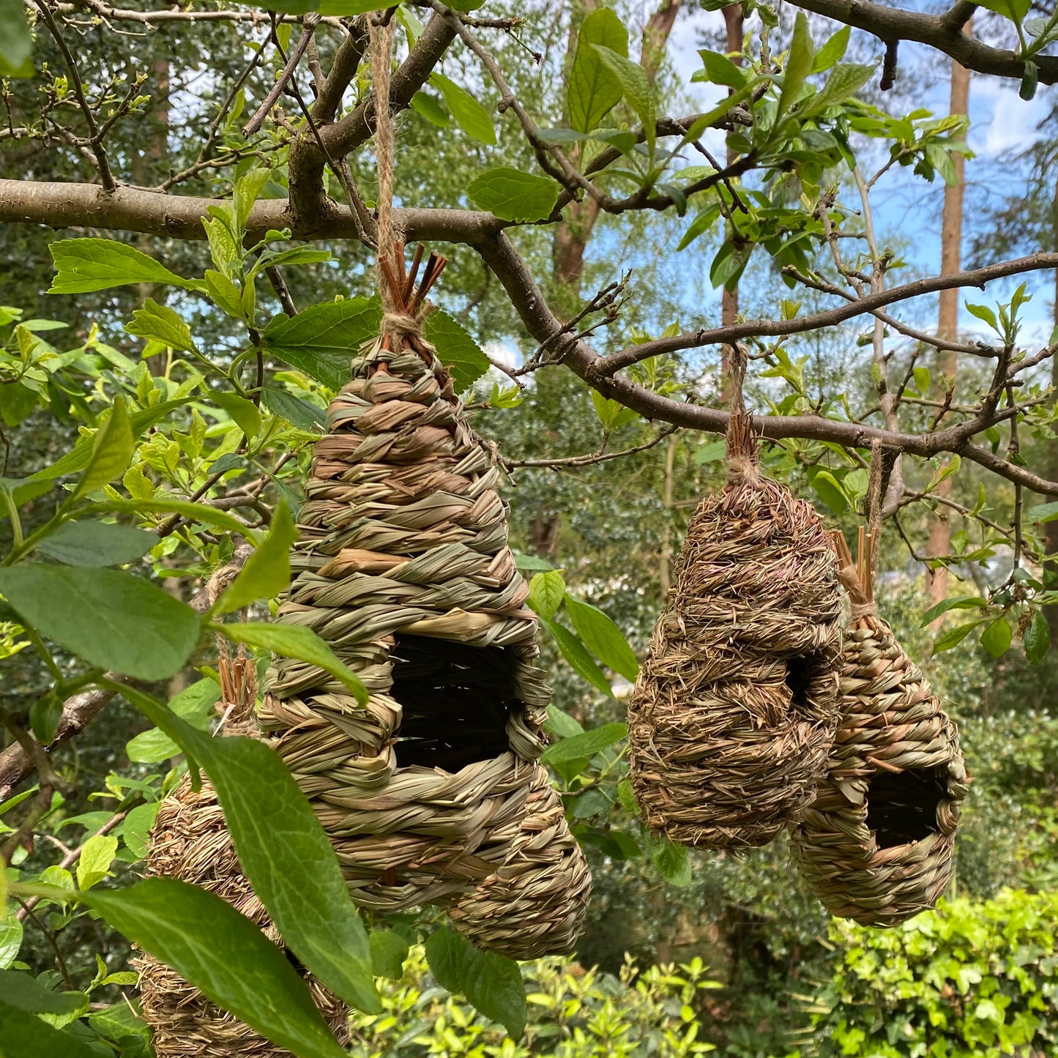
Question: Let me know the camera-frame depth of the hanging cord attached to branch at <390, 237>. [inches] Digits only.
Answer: 17.7

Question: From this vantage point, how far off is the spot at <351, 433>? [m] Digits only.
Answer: 0.464

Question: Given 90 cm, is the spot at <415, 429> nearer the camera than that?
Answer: yep

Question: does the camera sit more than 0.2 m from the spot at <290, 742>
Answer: yep

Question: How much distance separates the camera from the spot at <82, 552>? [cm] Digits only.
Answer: 36.2

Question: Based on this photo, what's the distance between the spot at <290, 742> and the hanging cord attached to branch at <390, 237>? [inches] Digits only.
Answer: 7.4

